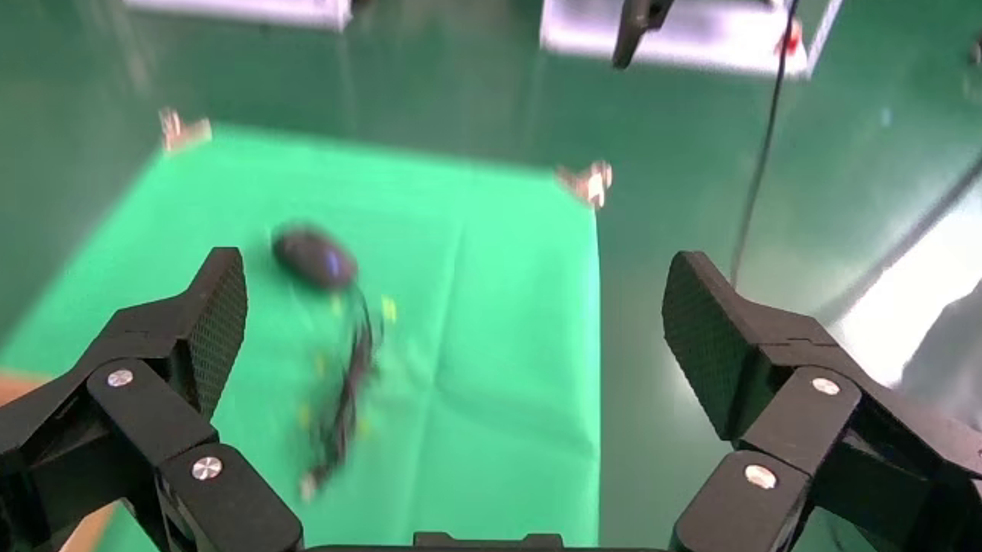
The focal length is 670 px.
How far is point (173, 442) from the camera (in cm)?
9.1
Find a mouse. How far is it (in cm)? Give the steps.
Pixel: (311, 255)
Edges: (279, 233), (353, 282)
Size in pixels = √((353 − 279)² + (282 − 233)²) = 89 px
Real size ≈ 9.2 cm
Distance = focal length × real size / size in pixels = 670 × 9.2 / 89 = 69.3 cm
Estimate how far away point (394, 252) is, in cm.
71.8
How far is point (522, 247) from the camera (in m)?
0.728
